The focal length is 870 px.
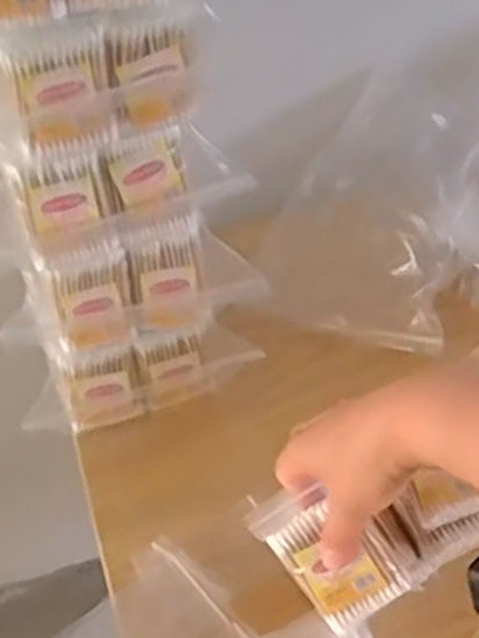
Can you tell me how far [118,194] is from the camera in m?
0.580

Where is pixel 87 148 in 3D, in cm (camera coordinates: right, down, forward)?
(-9.2, -10.2, 55.2)

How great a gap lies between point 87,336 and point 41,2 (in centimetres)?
22.3

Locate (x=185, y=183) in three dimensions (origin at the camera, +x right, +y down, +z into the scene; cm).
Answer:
(-3.5, -8.8, 59.2)

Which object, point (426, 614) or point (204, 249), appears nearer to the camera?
point (426, 614)

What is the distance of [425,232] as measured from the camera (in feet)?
2.316

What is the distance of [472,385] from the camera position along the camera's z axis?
37.9cm

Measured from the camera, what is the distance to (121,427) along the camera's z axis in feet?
2.214

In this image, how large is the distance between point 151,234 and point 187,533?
21.0 cm

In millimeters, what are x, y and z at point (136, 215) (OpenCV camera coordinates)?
(-68, -66, 593)

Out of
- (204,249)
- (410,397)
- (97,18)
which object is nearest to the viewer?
(410,397)

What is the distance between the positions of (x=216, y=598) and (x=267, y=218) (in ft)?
1.183

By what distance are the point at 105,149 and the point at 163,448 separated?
9.05 inches

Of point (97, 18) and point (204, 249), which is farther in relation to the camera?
point (204, 249)

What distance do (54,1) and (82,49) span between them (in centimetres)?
2.7

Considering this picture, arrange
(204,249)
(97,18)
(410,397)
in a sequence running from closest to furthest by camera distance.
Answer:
(410,397)
(97,18)
(204,249)

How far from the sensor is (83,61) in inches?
20.07

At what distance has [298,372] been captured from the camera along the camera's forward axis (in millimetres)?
698

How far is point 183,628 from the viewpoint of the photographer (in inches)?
21.00

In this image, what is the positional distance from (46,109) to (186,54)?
0.287 feet

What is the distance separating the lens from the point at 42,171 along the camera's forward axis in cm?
54.9

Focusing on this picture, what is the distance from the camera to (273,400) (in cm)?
68.4
